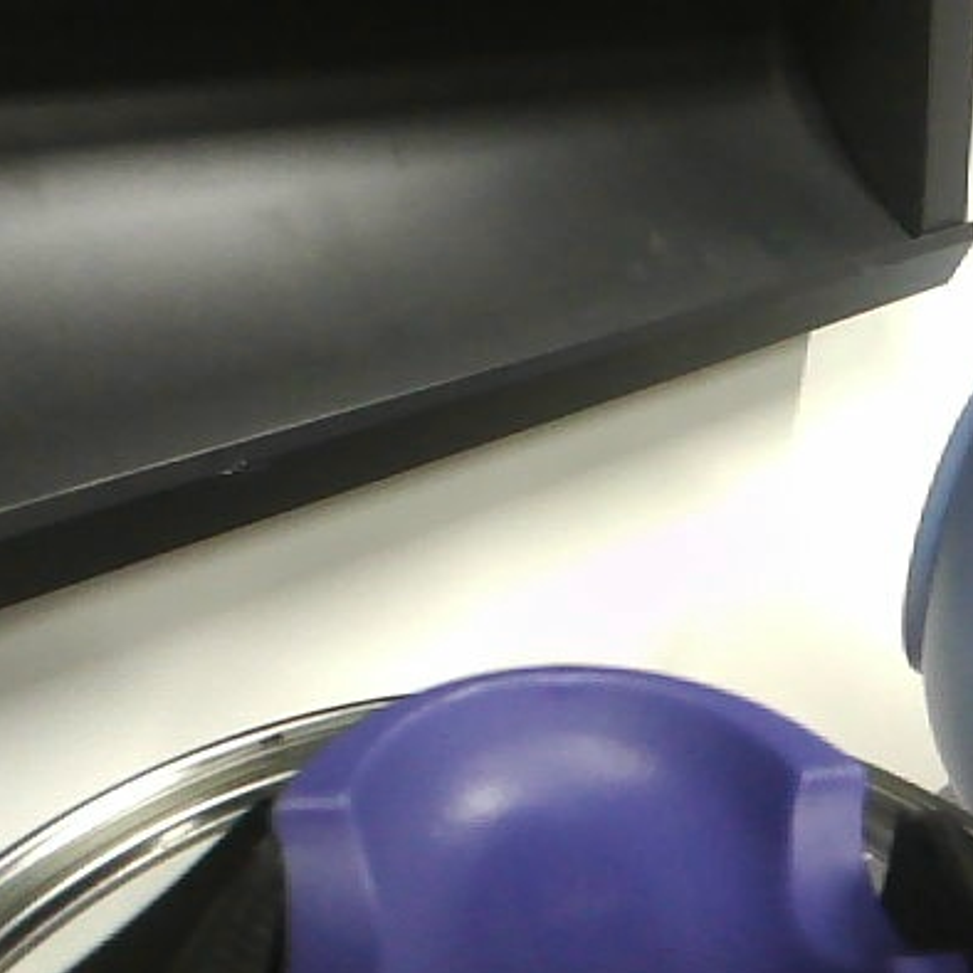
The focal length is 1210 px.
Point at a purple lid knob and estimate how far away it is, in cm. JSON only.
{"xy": [593, 944], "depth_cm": 10.0}
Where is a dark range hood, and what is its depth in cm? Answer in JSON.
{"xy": [176, 270], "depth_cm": 28.8}
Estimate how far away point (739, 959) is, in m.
0.099
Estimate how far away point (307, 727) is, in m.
0.159
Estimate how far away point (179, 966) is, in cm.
8.2
